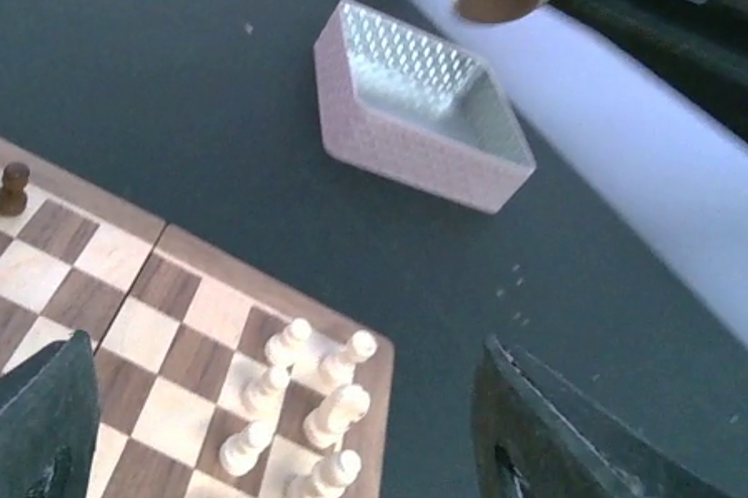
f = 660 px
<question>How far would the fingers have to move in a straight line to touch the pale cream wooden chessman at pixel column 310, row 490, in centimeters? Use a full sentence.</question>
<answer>From the end effector fingertips to the pale cream wooden chessman at pixel column 310, row 490 it is 19.8 cm.</answer>
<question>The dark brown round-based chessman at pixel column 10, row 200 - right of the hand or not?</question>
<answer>No</answer>
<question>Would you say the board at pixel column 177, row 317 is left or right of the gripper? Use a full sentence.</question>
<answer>Relative to the end effector, the board at pixel column 177, row 317 falls on the left.</answer>
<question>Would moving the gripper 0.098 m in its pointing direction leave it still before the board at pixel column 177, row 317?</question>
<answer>Yes</answer>
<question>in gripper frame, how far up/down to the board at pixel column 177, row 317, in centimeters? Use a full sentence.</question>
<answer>The up/down move of the end effector in its own frame that lines it up with the board at pixel column 177, row 317 is 13.5 cm down.</answer>
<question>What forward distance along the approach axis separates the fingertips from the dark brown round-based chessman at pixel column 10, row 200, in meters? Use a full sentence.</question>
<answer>Measured along the approach axis, the fingertips are short of the dark brown round-based chessman at pixel column 10, row 200 by 0.194 m.</answer>
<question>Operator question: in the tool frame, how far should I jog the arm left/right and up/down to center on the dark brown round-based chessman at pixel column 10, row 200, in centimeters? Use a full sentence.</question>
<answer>The in-plane displacement from the gripper axis to the dark brown round-based chessman at pixel column 10, row 200 amounts to 13.2 cm to the left and 8.1 cm down.</answer>
